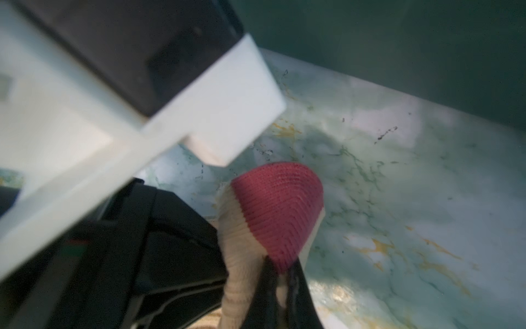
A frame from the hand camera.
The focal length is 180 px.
Prompt: Is the white-and-black block @ <228, 99> on the gripper's right or left side?
Response: left

